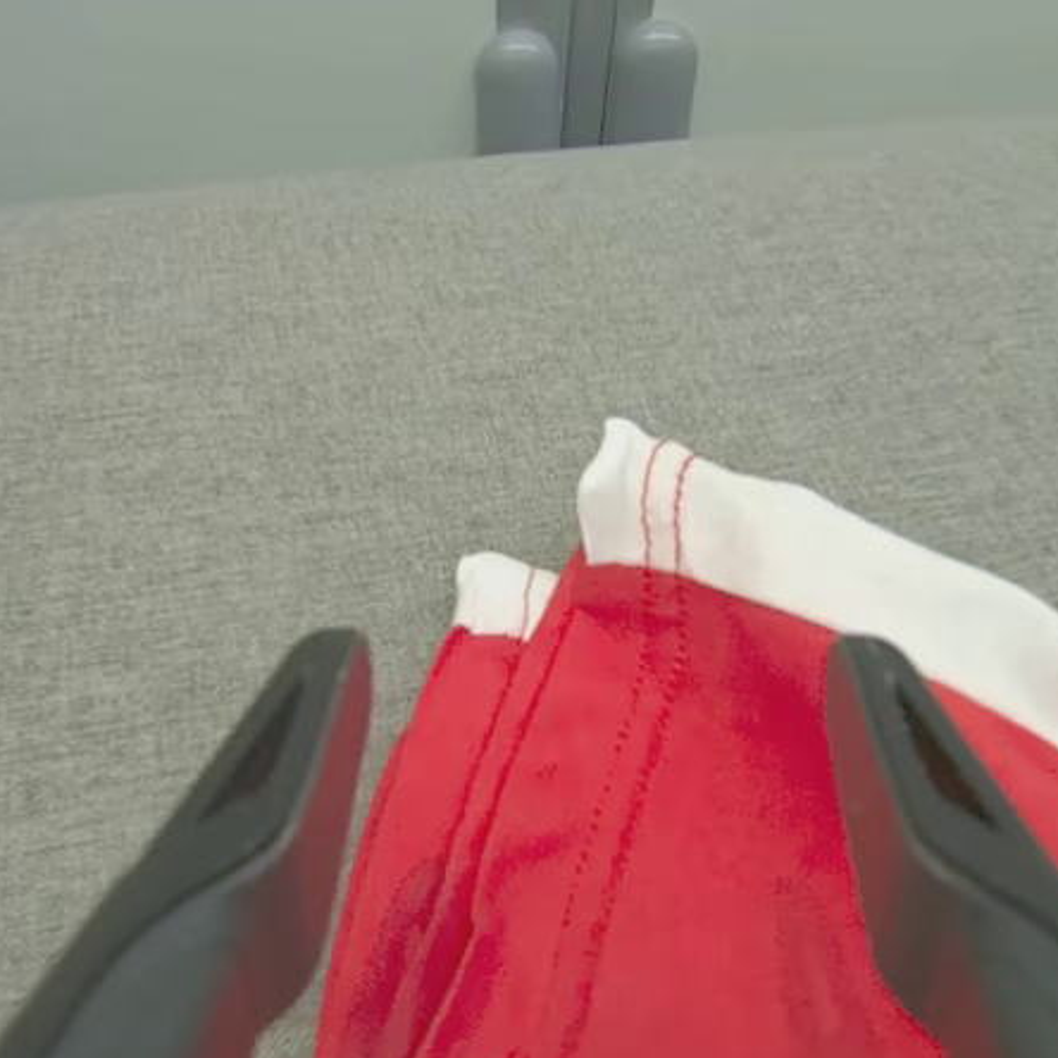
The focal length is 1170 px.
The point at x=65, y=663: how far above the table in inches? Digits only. 0.0
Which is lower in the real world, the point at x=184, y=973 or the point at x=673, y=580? point at x=673, y=580
